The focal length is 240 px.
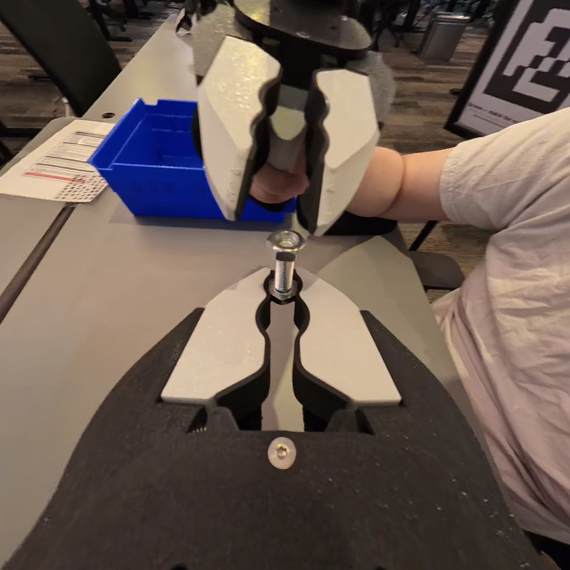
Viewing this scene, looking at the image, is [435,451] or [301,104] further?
[301,104]

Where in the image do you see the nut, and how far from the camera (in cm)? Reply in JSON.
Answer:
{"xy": [281, 292], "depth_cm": 10.8}

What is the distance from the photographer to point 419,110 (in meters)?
2.348

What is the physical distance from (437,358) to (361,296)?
0.124m

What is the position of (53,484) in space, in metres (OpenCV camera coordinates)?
(-0.216, 0.187, 0.224)

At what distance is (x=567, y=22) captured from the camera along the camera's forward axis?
41.6 centimetres

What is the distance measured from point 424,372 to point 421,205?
0.353m

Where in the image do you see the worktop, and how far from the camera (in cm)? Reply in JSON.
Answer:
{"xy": [92, 293], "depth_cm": 33.3}

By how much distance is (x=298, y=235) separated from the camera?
94 millimetres

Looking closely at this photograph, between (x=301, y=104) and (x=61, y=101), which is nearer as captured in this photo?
(x=301, y=104)

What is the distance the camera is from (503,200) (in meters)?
0.277

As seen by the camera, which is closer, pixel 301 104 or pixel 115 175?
pixel 301 104

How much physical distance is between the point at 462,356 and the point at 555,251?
0.533 feet

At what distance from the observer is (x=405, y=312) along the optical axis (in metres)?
0.346

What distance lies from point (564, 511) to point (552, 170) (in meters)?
0.338

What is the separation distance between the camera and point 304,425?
0.262 m

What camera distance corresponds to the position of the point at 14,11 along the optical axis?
2.234 ft

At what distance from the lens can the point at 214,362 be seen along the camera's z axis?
73mm

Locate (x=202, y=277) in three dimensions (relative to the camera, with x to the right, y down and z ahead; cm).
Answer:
(-12.4, -1.2, 35.9)
